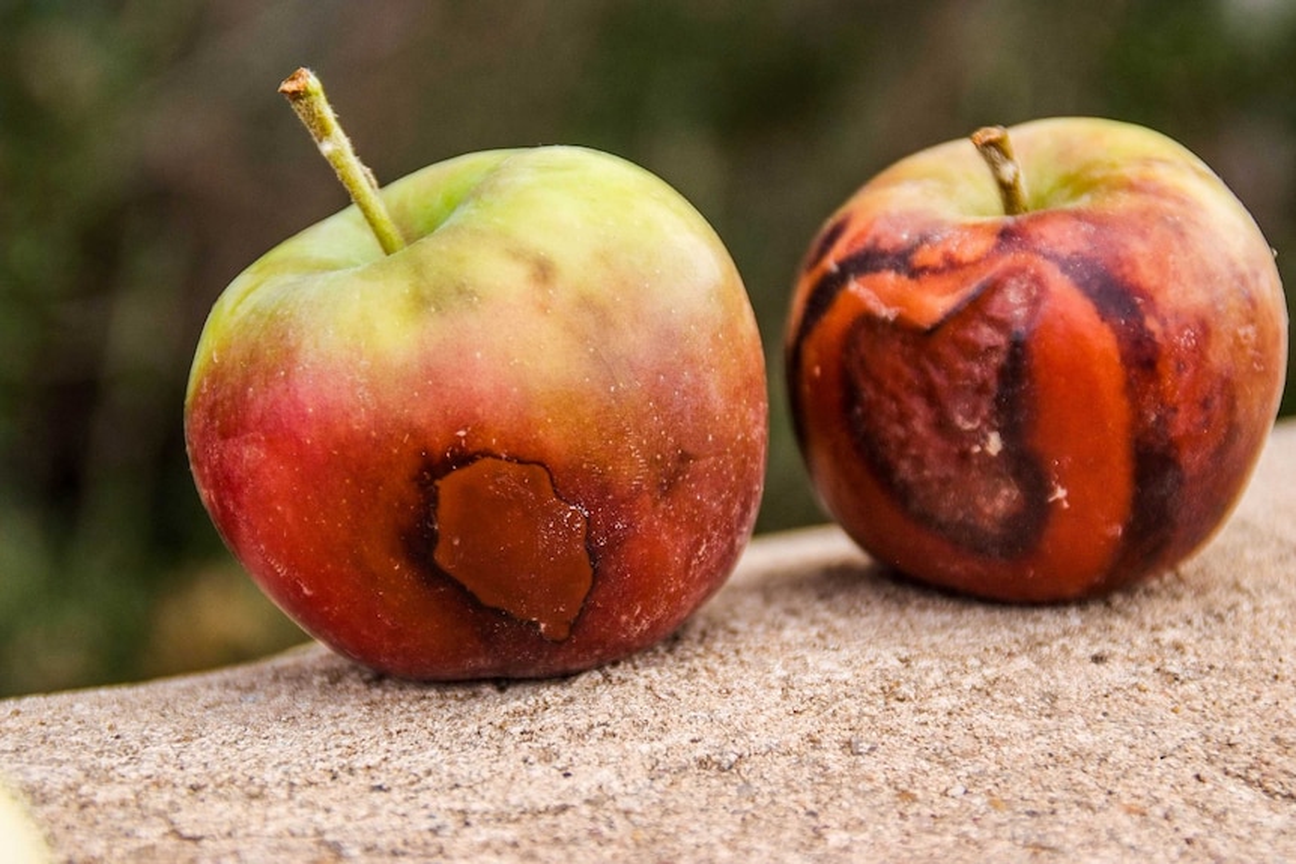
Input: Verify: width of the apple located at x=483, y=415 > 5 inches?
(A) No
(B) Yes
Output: (A) No
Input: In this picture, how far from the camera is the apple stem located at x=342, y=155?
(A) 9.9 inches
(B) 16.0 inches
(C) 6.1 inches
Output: (A) 9.9 inches
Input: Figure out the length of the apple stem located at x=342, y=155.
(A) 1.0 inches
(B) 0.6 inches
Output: (A) 1.0 inches
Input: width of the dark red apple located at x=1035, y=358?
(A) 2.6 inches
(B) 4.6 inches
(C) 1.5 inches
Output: (A) 2.6 inches
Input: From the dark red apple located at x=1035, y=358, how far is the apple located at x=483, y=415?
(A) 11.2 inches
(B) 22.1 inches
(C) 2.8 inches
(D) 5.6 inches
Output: (C) 2.8 inches
